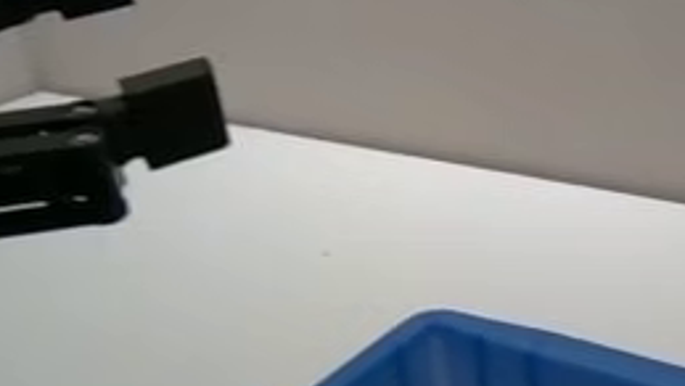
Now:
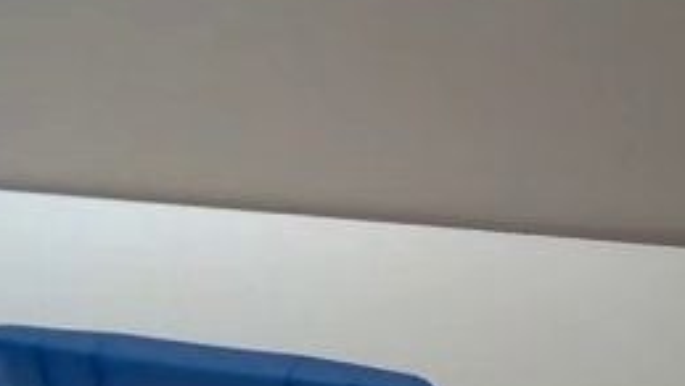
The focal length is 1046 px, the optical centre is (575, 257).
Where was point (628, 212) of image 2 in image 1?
out of view
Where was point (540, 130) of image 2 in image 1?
out of view
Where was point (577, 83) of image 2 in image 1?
out of view
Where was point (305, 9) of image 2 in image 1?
out of view
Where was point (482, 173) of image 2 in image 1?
out of view
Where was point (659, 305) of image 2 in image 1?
out of view
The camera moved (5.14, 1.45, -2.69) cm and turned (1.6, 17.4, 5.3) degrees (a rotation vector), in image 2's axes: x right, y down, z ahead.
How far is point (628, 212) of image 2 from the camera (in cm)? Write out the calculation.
Match in image 1: out of view, so can't triangulate
Depth by eye ≈ 59.0 cm
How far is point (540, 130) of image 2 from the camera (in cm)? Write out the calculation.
Match in image 1: out of view, so can't triangulate
Depth by eye ≈ 58.1 cm
